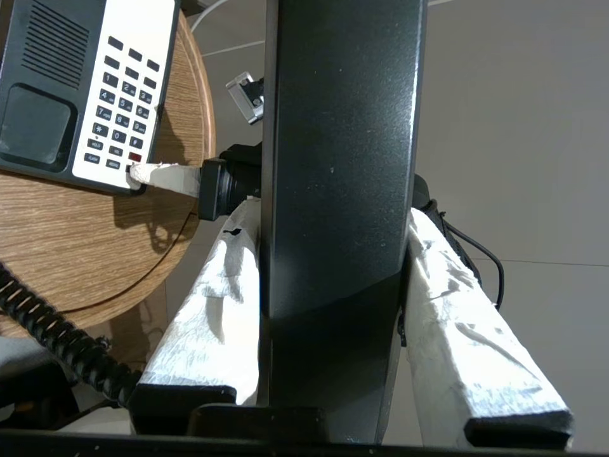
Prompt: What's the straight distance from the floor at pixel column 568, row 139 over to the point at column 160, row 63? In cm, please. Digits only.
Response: 71.6

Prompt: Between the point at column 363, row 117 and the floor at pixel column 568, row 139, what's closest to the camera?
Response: point at column 363, row 117

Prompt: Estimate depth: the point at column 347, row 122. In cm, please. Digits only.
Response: 11.6

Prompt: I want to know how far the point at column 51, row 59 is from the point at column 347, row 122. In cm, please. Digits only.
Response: 32.5

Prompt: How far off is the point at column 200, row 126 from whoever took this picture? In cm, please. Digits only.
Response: 55.9

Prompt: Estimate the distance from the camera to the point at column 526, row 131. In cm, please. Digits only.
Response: 78.8

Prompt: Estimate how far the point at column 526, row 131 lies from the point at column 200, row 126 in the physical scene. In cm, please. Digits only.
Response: 60.8

